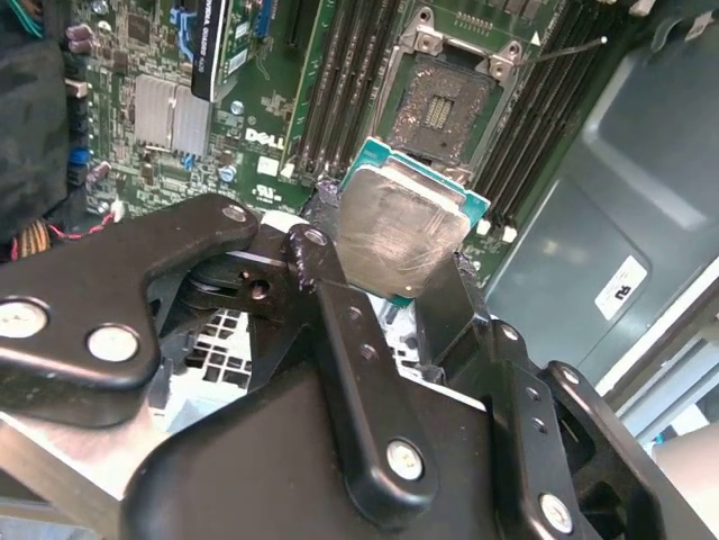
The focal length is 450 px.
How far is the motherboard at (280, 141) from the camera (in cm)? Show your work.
Real size ≈ 31.3 cm
Edges: (89, 141), (566, 141)
Size in the image = 566 − 89 = 477 px
Distance = focal length × real size ÷ size in the image = 450 × 31.3 ÷ 477 = 29.5 cm
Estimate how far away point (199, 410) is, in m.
0.319
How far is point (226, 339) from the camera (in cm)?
35.2
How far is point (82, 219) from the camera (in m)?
0.315
